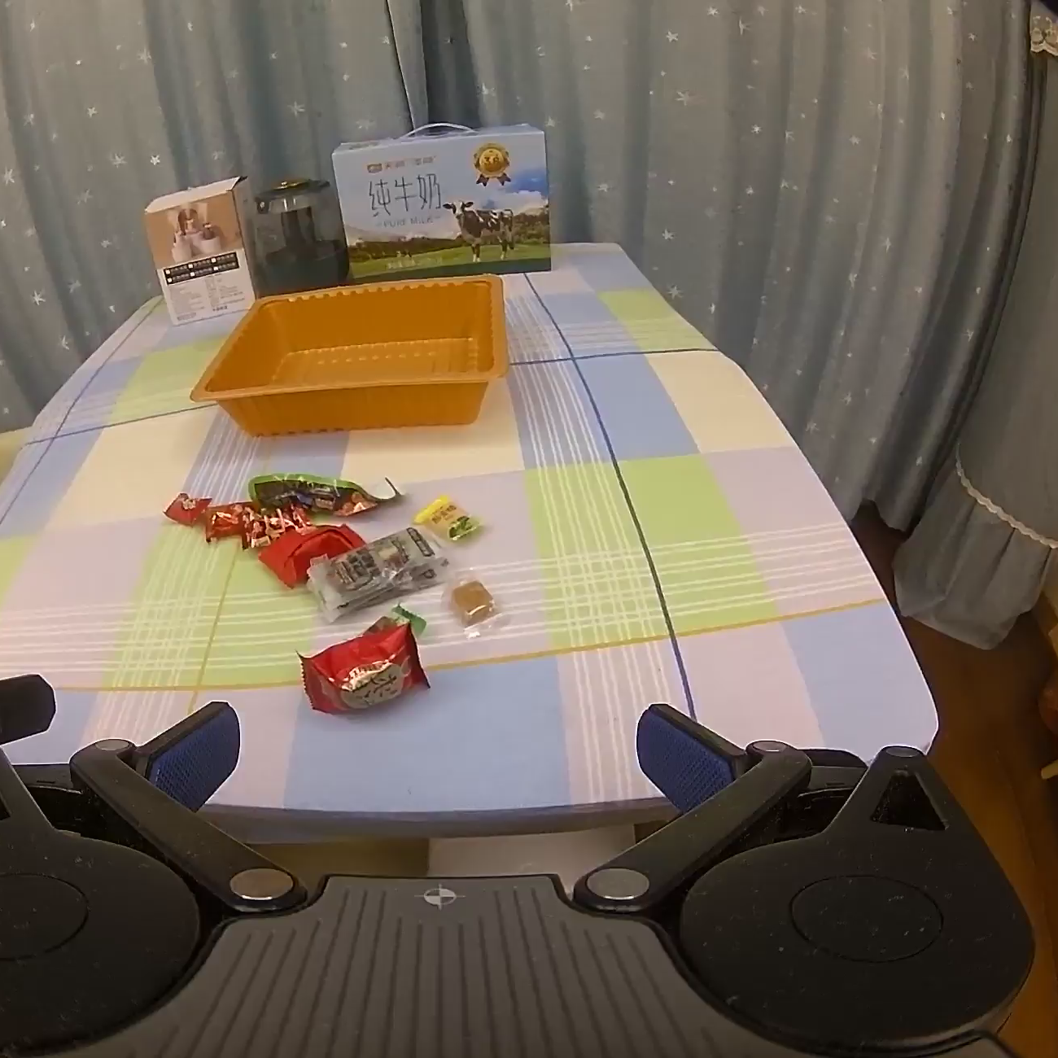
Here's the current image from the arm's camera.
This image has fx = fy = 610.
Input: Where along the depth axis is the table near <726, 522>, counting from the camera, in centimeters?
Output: 40.8 cm
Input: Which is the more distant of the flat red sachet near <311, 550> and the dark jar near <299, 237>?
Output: the dark jar
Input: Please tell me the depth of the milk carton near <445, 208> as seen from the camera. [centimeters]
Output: 70.3 cm
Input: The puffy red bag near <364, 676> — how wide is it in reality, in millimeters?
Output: 37 mm
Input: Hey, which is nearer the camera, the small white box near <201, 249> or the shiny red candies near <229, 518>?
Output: the shiny red candies
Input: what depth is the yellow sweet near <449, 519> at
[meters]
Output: 0.421 m
